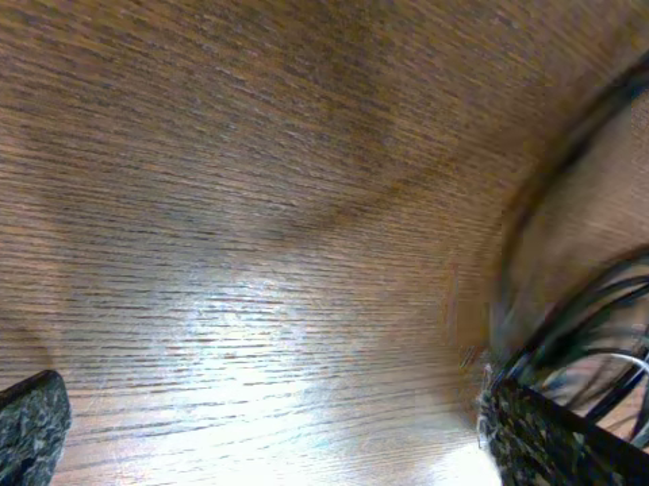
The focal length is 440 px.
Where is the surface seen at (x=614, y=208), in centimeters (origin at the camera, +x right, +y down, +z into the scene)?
(10.3, -1.2, 16.5)

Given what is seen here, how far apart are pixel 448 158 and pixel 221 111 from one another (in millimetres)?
61

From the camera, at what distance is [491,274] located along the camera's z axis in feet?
0.500

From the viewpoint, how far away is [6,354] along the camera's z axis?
0.284ft

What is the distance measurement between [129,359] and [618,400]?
0.279 m

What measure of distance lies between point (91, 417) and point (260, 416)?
51 millimetres

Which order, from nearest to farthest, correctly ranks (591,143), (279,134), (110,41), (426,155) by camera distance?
(110,41)
(279,134)
(426,155)
(591,143)

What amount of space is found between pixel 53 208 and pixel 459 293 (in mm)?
121

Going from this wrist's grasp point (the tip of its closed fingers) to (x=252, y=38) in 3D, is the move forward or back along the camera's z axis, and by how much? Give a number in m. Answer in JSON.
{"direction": "back", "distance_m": 0.017}

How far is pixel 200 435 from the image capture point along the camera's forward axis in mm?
129

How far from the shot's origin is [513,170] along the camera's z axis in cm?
12.9

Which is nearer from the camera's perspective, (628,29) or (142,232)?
(142,232)

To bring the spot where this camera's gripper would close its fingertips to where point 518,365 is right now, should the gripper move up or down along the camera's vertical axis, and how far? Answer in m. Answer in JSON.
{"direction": "down", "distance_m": 0.019}

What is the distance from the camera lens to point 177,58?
0.242 feet

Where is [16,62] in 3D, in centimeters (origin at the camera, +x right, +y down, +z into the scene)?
(-4.7, -2.8, 6.3)

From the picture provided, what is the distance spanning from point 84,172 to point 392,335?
10.5 cm

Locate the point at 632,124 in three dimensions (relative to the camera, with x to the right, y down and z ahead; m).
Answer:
(0.095, -0.037, 0.143)

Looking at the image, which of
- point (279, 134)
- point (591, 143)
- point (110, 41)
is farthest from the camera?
point (591, 143)

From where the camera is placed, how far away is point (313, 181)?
0.100 metres

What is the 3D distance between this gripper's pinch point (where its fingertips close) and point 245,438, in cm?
5.6

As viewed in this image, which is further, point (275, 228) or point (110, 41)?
point (275, 228)

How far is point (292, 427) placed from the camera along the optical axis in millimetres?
148

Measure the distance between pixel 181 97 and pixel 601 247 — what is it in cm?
16.6

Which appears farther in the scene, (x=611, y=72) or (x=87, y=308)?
(x=611, y=72)

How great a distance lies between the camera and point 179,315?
0.102 metres

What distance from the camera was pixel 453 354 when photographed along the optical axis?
17.0cm

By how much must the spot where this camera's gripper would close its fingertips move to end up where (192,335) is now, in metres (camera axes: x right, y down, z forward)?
(-0.024, -0.011, 0.013)
